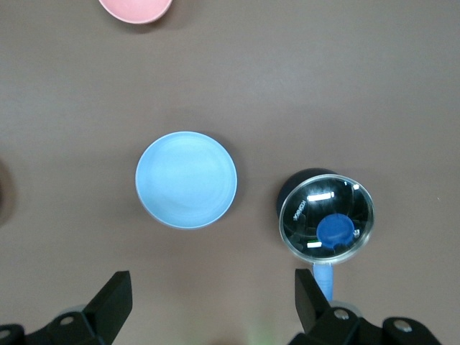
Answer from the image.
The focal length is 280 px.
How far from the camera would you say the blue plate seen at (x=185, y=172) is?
56.8 centimeters

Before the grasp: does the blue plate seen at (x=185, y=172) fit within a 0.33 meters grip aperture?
Yes

